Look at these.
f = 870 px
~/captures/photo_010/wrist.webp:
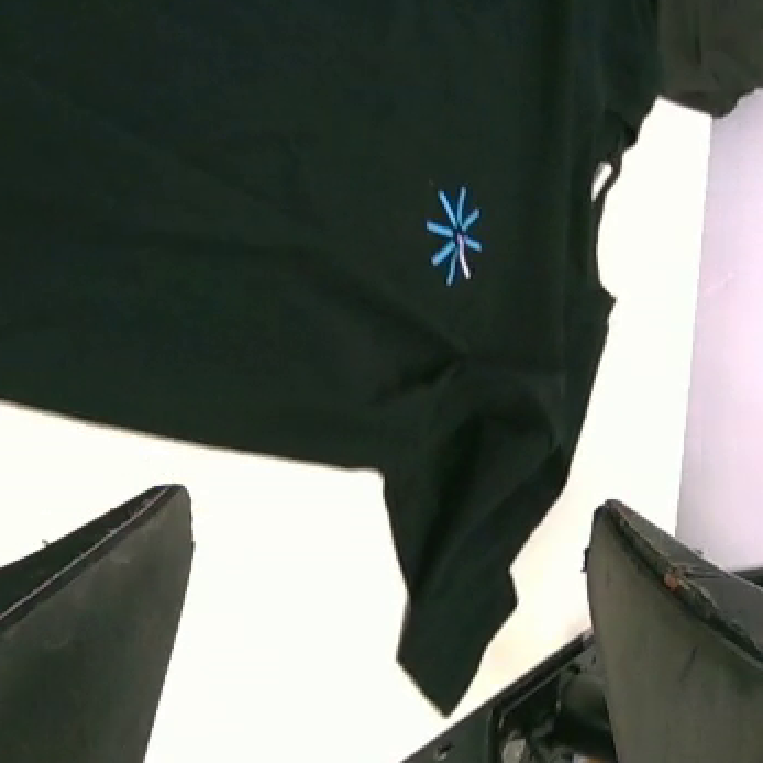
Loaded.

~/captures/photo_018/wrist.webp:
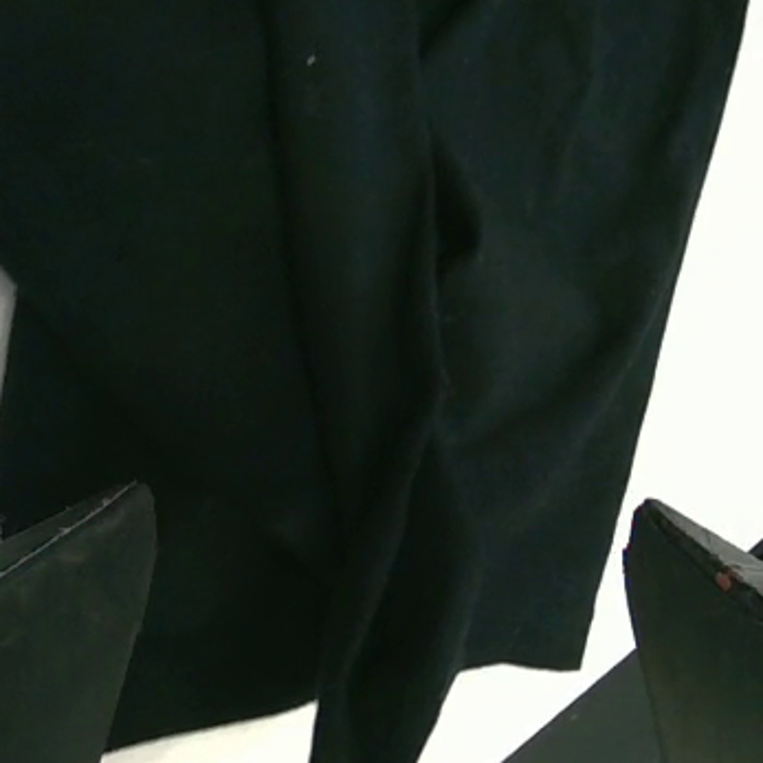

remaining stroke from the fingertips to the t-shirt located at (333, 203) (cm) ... 6
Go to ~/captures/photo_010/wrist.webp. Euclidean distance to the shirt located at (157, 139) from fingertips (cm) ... 22
